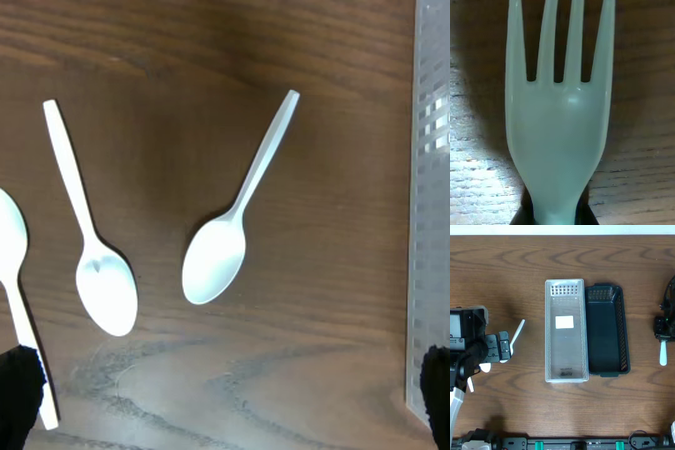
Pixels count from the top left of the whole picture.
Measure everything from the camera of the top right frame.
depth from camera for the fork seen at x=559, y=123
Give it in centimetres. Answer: 7 cm
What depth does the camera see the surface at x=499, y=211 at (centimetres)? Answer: 9 cm
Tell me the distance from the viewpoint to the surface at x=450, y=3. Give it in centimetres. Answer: 6 cm
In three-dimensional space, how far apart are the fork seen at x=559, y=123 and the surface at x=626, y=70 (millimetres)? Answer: 21 mm
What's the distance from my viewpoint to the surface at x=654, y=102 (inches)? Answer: 3 in
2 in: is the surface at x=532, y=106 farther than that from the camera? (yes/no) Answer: yes
